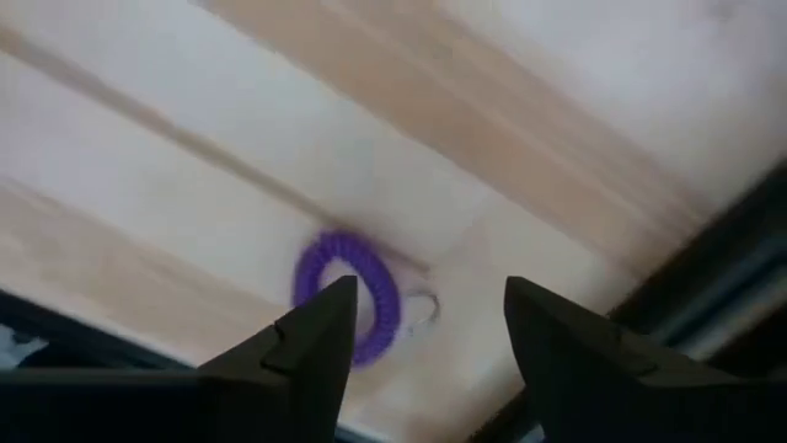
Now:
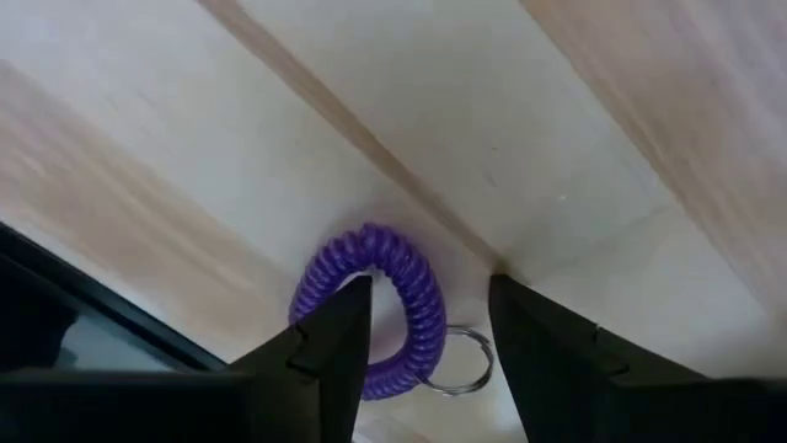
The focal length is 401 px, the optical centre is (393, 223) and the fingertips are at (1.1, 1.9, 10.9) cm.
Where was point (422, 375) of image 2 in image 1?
[390, 339]
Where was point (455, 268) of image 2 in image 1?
[391, 251]
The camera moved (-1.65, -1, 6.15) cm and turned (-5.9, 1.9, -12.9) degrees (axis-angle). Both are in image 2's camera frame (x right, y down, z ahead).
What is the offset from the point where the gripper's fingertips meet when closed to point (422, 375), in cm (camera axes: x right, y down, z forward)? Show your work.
Match in image 1: (390, 339)
Lens distortion: small
With the camera's turn undone = (390, 339) rotated by (5.9, -1.9, 12.9) degrees = (356, 291)
Disparity in y = 291 − 375 = -84 px
Pixels from centre = 291 − 223 = 68 px
Depth = (focal length × move down − pixels from centre × move ahead) / disparity = (401 × (-1) − 68 × 6.15) / (-84) = (-401 − 418.2) / (-84) = -819.2 / (-84) = 9.8 cm
Right of the camera = (x − centre x) × depth / focal length = (422 − 393) × 9.8 / 401 = 0.7 cm
Down from the camera = (y − centre y) × depth / focal length = (375 − 223) × 9.8 / 401 = 3.7 cm
From the fingertips = (right, down, depth) − fingertips = (0.7, 3.7, 9.8) − (1.1, 1.9, 10.9) = (-0.4, 1.8, -1.1) cm
Between the fingers? maybe
